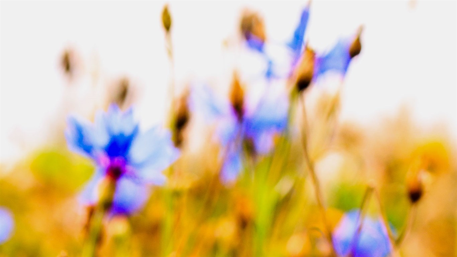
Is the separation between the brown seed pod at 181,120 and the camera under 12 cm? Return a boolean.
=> False
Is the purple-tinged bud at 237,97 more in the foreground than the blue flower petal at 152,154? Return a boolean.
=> False
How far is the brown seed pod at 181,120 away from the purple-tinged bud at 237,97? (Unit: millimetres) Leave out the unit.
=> 21
